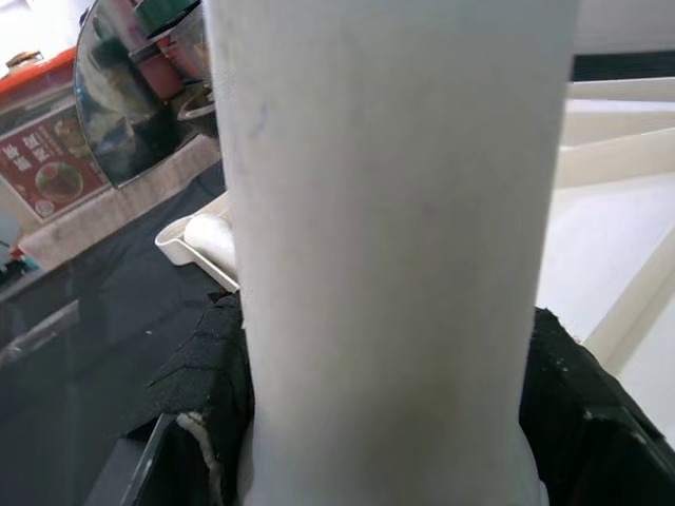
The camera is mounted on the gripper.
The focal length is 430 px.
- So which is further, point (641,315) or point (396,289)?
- point (641,315)
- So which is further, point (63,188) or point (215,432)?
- point (63,188)
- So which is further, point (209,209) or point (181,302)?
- point (209,209)
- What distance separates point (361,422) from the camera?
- 56 mm
